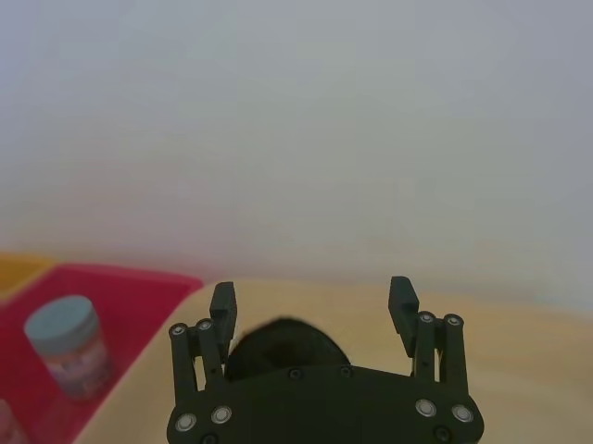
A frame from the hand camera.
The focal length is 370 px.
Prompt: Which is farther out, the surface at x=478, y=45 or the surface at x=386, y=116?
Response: the surface at x=386, y=116

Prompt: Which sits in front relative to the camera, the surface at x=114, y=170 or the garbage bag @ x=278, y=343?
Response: the garbage bag @ x=278, y=343

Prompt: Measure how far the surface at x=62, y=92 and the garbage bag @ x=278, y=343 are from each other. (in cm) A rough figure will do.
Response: 33cm

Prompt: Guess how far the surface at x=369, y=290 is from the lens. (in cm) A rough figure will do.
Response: 31cm

